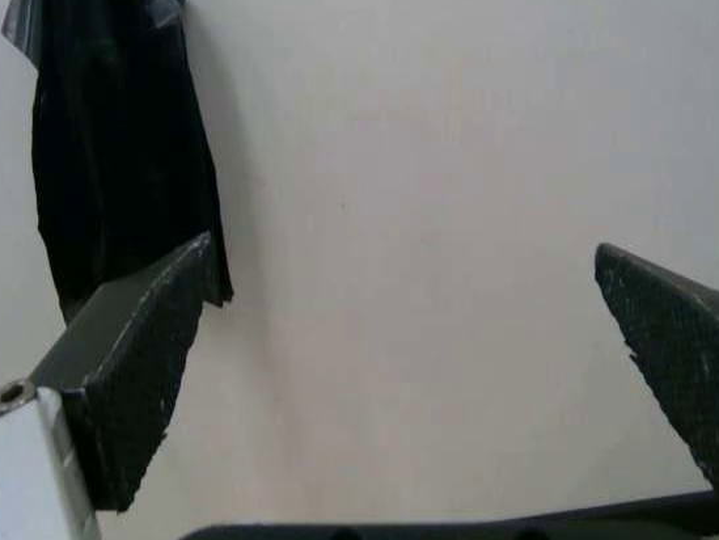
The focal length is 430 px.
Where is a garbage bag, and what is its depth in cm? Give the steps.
Pixel: (126, 186)
Opposite edges: (33, 127), (196, 103)
Span in pixels = √((196 − 33)² + (127 − 103)²) = 165 px
True span ≈ 16.9 cm
Depth = focal length × true span / span in pixels = 430 × 16.9 / 165 = 44.0 cm
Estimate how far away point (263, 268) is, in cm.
54.8
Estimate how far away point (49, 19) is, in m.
0.415
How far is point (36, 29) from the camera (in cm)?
41.2
